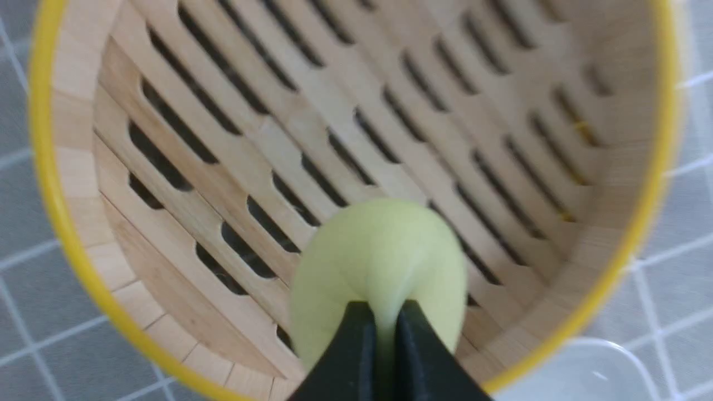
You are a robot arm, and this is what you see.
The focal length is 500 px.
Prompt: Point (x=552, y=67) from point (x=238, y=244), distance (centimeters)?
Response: 15.4 cm

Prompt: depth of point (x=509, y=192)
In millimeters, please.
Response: 225 mm

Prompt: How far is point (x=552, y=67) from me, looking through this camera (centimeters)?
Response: 21.0 cm

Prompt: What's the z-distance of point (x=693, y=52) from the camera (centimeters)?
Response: 25.5 cm

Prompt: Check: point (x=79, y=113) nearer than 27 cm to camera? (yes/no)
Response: yes

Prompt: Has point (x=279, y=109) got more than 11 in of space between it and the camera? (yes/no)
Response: no

